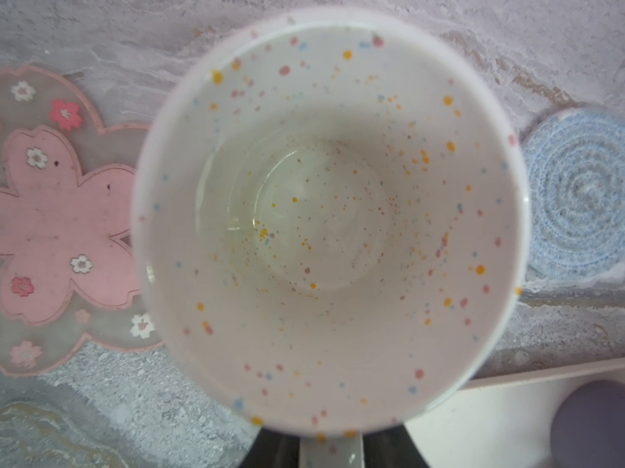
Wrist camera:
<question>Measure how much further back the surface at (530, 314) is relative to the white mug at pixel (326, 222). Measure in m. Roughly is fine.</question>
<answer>0.02</answer>
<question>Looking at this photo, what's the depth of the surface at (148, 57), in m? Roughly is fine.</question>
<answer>0.15</answer>
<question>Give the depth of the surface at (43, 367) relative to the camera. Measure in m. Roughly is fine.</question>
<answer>0.16</answer>
